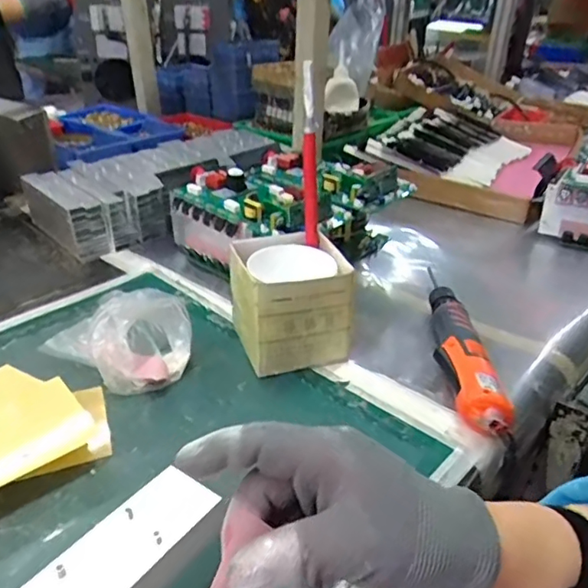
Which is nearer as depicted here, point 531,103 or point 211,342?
point 211,342

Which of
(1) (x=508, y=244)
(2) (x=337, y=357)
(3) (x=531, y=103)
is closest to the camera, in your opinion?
(2) (x=337, y=357)

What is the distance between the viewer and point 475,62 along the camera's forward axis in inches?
51.24

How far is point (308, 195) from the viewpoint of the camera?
1.880 ft

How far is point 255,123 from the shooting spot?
108.9 centimetres

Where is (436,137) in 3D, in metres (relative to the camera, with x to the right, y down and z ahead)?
(0.301, -0.332, 1.159)

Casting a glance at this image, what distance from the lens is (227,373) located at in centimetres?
57.0

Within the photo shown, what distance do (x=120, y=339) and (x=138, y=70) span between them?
0.87 metres

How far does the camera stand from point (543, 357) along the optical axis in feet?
1.94

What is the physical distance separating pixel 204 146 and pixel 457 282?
1.686 feet

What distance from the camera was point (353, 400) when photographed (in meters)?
0.54

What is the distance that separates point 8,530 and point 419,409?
0.36 m

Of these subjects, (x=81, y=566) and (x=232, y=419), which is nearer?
(x=81, y=566)

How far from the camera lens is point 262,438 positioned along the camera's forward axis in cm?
26.1

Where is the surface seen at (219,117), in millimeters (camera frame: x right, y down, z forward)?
(-168, -396, 1227)

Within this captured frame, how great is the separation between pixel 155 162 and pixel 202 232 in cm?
23.2

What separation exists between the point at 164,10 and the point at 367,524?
56.26 inches

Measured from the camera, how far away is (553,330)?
91.9 centimetres

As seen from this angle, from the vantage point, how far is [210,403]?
0.53 metres

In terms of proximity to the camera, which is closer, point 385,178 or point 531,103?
point 385,178

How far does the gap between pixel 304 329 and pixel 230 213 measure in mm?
214

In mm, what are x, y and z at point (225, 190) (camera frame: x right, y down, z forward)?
(-92, -139, 731)

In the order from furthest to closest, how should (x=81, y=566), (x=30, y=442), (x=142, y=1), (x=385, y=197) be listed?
1. (x=142, y=1)
2. (x=385, y=197)
3. (x=30, y=442)
4. (x=81, y=566)
